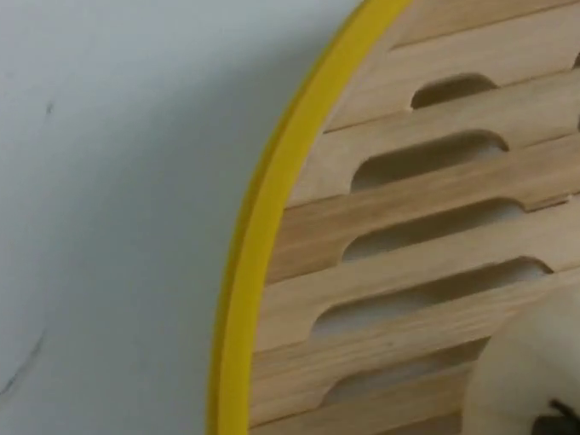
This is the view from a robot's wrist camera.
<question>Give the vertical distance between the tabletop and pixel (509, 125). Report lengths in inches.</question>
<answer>1.5</answer>
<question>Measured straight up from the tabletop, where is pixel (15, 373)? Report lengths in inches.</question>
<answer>0.0</answer>
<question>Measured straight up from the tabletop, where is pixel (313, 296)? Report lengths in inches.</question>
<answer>1.4</answer>
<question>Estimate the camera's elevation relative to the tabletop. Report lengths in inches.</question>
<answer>7.5</answer>
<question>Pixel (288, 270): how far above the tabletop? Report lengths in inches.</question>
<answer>1.4</answer>
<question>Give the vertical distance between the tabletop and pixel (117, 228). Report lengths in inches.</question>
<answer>0.0</answer>
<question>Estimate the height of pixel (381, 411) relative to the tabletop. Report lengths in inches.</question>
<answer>1.3</answer>
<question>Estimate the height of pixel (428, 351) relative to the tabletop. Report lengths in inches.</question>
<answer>1.4</answer>
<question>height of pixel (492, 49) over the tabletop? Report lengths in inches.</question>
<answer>1.5</answer>
